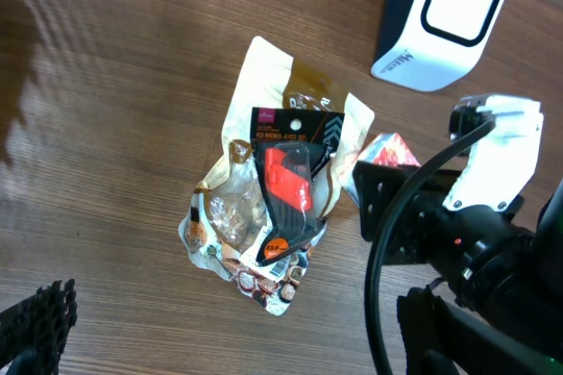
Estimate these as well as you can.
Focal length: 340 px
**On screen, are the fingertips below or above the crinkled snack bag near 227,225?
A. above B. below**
B. below

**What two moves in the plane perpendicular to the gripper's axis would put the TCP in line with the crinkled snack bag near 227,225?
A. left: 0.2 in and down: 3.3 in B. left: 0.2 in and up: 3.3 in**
A. left: 0.2 in and down: 3.3 in

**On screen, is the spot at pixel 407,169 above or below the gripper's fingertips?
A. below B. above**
B. above

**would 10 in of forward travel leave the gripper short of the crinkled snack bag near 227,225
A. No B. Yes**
A. No

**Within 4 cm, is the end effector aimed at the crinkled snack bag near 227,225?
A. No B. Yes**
A. No

